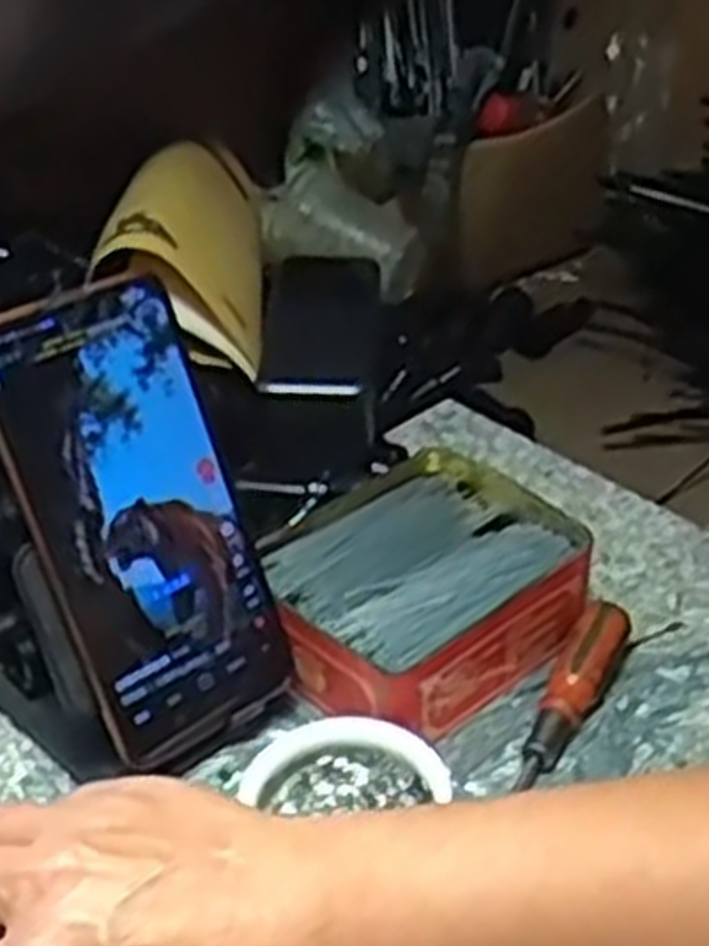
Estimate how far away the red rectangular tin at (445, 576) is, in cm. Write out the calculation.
Opposite edges: (304, 697), (582, 524)
Real span ≈ 13.6 cm
Span in the image = √((582 - 304)² + (697 - 524)²) = 327 px
Focal length ≈ 1330 px
Distance = focal length · real span / span in the image = 1330 · 13.6 / 327 = 55.3 cm
